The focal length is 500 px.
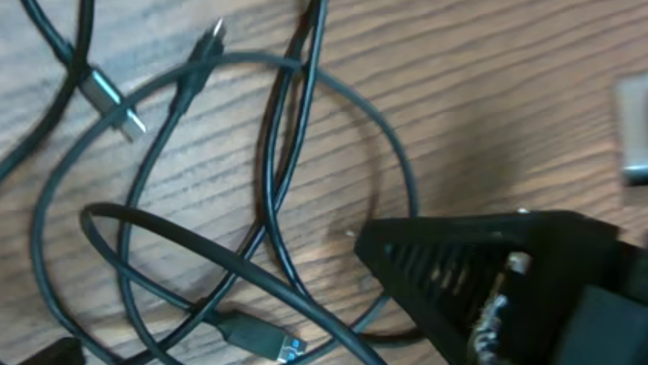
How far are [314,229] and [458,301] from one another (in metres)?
0.07

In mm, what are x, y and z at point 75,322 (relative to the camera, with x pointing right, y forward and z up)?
(-96, 183, -54)

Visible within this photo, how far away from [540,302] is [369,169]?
10.5 centimetres

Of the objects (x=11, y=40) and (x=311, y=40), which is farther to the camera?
(x=311, y=40)

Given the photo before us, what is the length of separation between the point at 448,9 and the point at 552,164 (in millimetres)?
108

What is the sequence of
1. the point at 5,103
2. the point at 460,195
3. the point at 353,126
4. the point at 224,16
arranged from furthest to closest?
the point at 460,195 → the point at 353,126 → the point at 224,16 → the point at 5,103

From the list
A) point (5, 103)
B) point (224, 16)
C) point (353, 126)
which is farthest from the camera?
point (353, 126)

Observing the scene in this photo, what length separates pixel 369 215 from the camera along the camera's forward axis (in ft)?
0.79

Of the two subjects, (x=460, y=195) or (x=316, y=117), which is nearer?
(x=316, y=117)

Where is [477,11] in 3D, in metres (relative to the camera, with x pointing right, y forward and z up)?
(0.080, 0.269, 0.089)

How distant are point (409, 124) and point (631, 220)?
177 mm

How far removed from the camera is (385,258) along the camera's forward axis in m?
0.20

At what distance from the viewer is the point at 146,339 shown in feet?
0.62

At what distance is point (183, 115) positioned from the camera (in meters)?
0.20

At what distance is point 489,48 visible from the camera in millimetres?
273

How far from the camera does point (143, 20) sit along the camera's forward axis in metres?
0.19

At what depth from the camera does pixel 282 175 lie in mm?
219

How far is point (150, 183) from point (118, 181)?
1.2 cm

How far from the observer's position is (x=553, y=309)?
0.507ft

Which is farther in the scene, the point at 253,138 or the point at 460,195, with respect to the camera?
the point at 460,195

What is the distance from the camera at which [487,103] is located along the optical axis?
10.76 inches

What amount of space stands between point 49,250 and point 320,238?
0.11m

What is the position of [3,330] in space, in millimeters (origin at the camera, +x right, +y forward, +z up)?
(-118, 172, -55)
